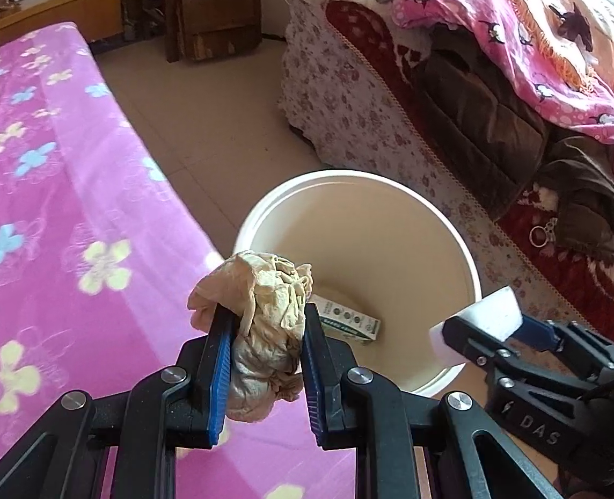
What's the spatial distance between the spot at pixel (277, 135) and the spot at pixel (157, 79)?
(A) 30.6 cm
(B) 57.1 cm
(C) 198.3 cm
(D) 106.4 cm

(B) 57.1 cm

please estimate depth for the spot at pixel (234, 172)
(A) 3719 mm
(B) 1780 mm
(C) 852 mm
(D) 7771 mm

(C) 852 mm

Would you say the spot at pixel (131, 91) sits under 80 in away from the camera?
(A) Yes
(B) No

(A) Yes

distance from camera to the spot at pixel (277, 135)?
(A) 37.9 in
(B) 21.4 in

(A) 37.9 in

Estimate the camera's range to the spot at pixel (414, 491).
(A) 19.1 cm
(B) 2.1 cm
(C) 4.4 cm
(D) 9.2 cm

(C) 4.4 cm

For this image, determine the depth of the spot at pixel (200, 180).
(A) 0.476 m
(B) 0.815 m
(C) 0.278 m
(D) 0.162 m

(B) 0.815 m

